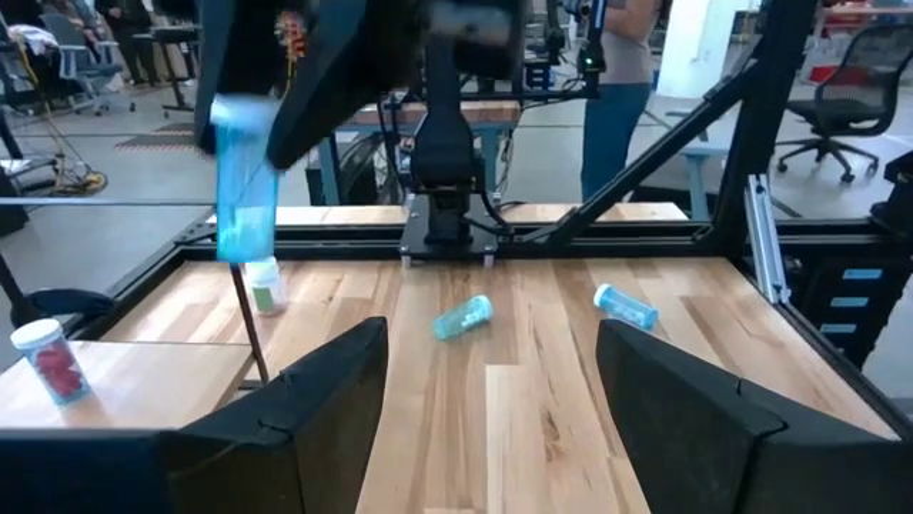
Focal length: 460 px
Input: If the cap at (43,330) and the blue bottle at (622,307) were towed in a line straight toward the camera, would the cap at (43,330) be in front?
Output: Yes.
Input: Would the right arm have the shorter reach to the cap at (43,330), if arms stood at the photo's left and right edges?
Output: No.
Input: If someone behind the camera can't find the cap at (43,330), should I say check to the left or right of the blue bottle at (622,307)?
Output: Left.
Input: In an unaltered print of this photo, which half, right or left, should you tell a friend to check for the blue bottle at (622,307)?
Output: Right.
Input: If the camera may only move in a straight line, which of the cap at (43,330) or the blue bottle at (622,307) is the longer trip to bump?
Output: The blue bottle.
